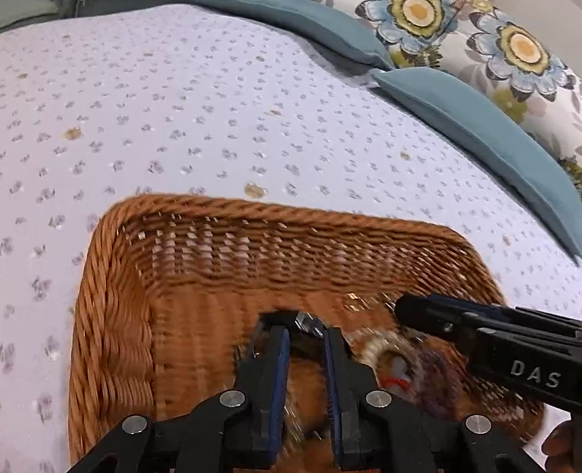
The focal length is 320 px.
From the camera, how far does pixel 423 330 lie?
0.520ft

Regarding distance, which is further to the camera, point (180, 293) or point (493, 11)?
point (493, 11)

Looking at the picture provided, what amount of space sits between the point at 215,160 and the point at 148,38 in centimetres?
43.8

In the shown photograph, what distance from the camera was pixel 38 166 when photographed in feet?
0.742

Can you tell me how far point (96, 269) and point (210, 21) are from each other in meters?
0.780

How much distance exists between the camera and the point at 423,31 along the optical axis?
731 mm

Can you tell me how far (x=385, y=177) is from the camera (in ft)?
1.467

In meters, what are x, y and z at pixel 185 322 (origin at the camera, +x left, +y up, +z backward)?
(0.065, -0.052, -0.185)

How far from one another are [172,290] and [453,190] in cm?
45.9

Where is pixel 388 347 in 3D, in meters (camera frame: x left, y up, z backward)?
(-0.063, -0.071, -0.193)

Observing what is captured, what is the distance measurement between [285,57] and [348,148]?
0.307 meters

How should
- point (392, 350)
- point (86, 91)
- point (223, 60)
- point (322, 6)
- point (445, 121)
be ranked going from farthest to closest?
point (322, 6) → point (445, 121) → point (223, 60) → point (86, 91) → point (392, 350)

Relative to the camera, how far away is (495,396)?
0.182 m

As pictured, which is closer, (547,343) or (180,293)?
(547,343)

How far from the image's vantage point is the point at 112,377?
0.379ft

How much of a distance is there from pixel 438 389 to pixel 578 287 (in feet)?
1.783

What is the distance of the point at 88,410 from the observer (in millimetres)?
90

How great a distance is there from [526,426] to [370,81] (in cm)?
72.8

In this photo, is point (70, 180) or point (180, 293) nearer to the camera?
point (180, 293)

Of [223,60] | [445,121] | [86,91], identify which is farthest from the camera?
[445,121]

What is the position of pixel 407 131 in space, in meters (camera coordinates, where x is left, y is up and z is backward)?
(-0.220, 0.204, -0.565)

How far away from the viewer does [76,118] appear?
0.938 feet

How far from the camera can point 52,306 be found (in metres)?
0.161
